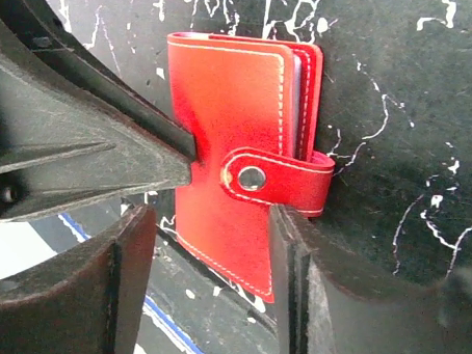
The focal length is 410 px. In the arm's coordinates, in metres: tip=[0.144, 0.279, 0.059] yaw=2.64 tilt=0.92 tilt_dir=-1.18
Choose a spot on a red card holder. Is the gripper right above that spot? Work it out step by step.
Red card holder: pixel (245, 106)
Going straight down, the gripper lands at: (242, 197)
Error right in the image ≈ -0.004 m
Error up in the image ≈ 0.034 m
Image right, in the arm's axes = (cos(yaw), sin(yaw)) = (cos(2.64), sin(2.64)) = (-0.877, 0.481)
Image up, in the arm's axes = (-sin(yaw), cos(yaw)) = (-0.481, -0.877)
Move = error right × image right + error up × image up = -0.004 × (-0.877, 0.481) + 0.034 × (-0.481, -0.877) = (-0.013, -0.032) m
Target = tip + move = (0.144, 0.279) + (-0.013, -0.032) = (0.131, 0.247) m
Length of the move = √((-0.013)² + (-0.032)²) = 0.035 m
Lined up (within 0.02 m)? 0.035 ≥ 0.02, so no
